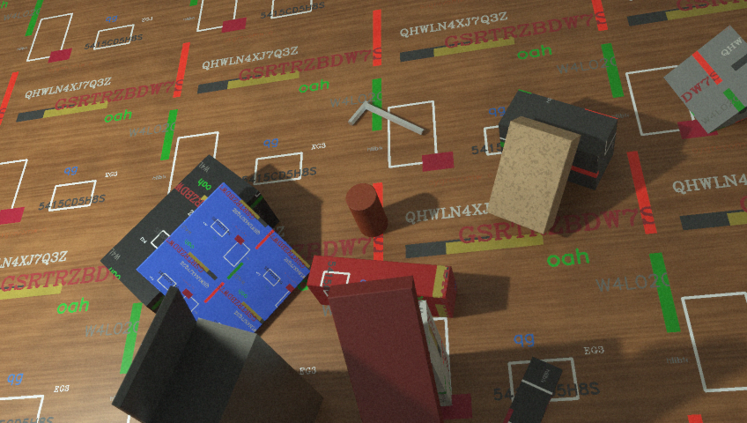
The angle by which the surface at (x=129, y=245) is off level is 0°.
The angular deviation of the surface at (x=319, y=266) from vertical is 90°.
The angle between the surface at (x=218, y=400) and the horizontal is 0°.
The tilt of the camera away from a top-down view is 33°.
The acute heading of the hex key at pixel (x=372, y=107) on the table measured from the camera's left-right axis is 37°.
